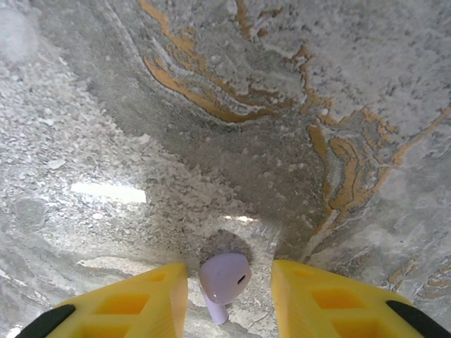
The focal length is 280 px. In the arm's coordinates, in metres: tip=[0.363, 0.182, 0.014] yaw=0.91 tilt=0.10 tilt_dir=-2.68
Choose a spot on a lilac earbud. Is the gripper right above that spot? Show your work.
Lilac earbud: at (224, 274)
Spot straight below the gripper: (229, 273)
Error right in the picture: about -0.001 m
Error up in the picture: about 0.006 m
Picture right, in the arm's axes = (cos(yaw), sin(yaw)) = (cos(0.91), sin(0.91)) = (0.614, 0.790)
Picture up, in the arm's axes = (-sin(yaw), cos(yaw)) = (-0.790, 0.614)
Move = error right * picture right + error up * picture up = -0.001 * (0.614, 0.790) + 0.006 * (-0.790, 0.614) = (-0.005, 0.003) m
New position = tip + move = (0.363, 0.182) + (-0.005, 0.003) = (0.358, 0.185) m
Length of the move = sqrt((-0.005)^2 + 0.003^2) = 0.006 m
Lined up (within 0.02 m)? 0.006 < 0.02, so yes
